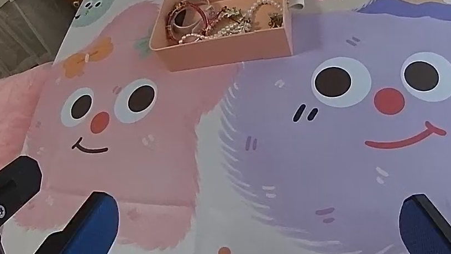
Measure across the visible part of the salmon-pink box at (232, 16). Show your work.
Physical span: about 18.2 cm
Edges: (153, 27), (287, 9)
Span in pixels = sqrt((287 - 153)^2 + (27 - 9)^2) = 135 px
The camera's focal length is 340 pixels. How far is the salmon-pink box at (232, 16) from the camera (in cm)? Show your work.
Depth = focal length * physical span / span in pixels = 340 * 18.2 / 135 = 45.8 cm
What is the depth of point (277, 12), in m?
0.447
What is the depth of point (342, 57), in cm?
38.7
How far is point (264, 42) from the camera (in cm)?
38.9
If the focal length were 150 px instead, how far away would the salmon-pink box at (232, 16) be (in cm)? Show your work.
Depth = focal length * physical span / span in pixels = 150 * 18.2 / 135 = 20.2 cm
